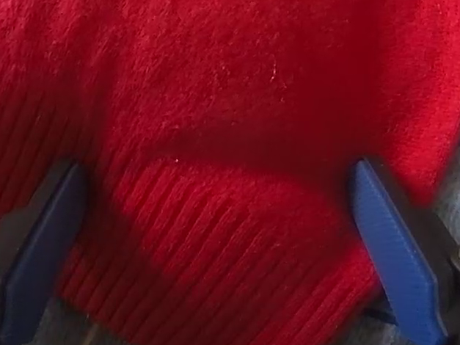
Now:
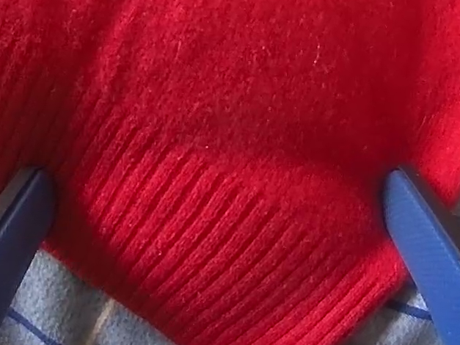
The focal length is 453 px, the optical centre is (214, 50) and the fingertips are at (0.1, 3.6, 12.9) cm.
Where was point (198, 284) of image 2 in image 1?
[175, 299]
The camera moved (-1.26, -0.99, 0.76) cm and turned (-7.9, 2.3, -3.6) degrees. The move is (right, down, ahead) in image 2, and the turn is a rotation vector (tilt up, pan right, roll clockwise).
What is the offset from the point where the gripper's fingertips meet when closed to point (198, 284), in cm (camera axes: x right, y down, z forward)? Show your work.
In image 1: (175, 299)
Lens distortion: significant, but it mostly cancels in the depth
Without the rotation = (175, 299) rotated by (7.9, -2.3, 3.6) degrees = (147, 221)
Disparity in y = 221 - 284 = -63 px
Pixels from centre = 221 - 50 = 171 px
Depth = (focal length · move down - pixels from centre · move ahead) / disparity = (453 · (-0.99) - 171 · 0.76) / (-63) = (-448.47 - 129.96) / (-63) = -578.43 / (-63) = 9.2 cm
Right of the camera ≈ -0.3 cm
Down from the camera ≈ 5.2 cm
Offset = (right, down, depth) - fingertips = (-0.3, 5.2, 9.2) - (0.1, 3.6, 12.9) = (-0.4, 1.6, -3.7) cm
Between the fingers? maybe
